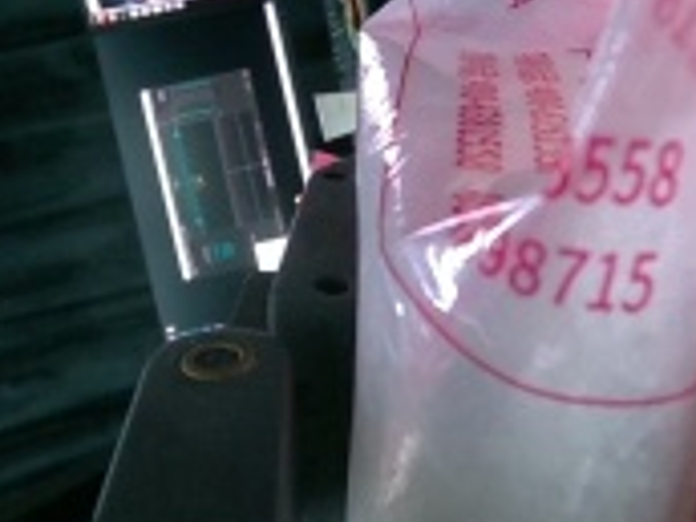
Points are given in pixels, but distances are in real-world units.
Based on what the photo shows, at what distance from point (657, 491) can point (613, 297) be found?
15mm

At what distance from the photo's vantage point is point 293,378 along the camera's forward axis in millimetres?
78

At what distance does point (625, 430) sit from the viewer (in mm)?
66

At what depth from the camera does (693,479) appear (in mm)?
65

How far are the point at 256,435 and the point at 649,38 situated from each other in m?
0.043

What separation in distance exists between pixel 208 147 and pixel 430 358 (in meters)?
1.896

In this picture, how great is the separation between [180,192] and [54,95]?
44.8 cm

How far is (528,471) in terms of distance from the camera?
0.069 metres

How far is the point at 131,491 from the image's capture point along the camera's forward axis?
0.212ft

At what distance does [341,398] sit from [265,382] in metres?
0.010

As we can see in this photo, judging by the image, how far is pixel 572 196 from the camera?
6.7 centimetres

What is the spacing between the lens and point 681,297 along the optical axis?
6.4 centimetres

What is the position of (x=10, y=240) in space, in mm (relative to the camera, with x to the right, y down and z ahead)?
(-803, -52, 2194)

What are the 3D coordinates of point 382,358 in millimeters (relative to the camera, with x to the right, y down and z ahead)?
(3, 8, 77)

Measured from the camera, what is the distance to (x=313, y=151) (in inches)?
74.63

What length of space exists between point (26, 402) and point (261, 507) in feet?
7.692

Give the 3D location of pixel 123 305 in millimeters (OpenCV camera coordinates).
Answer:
(-537, 105, 2201)

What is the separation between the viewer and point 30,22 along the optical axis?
2112 millimetres
